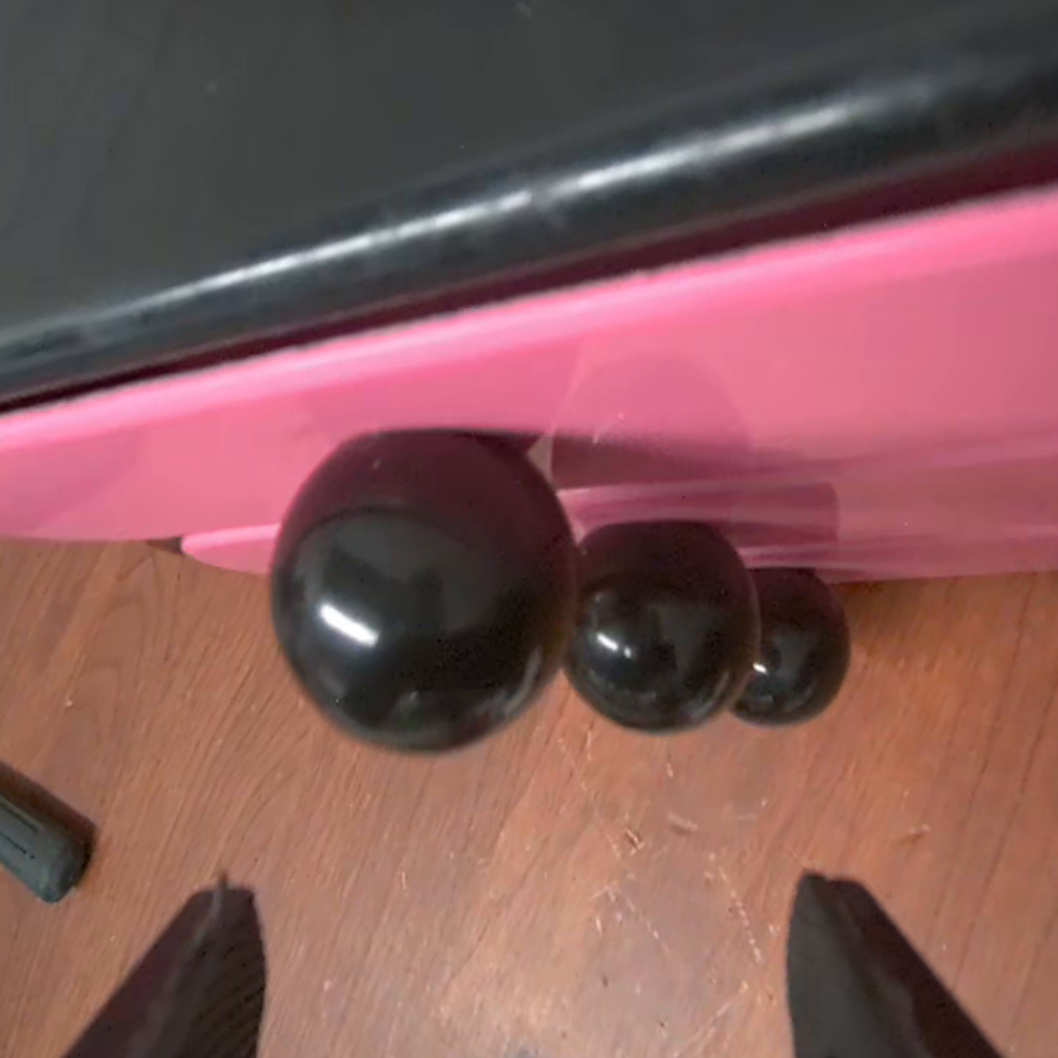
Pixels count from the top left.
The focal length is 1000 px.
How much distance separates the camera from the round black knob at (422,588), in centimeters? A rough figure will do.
8 cm.
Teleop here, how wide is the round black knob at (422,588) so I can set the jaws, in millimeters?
26 mm.
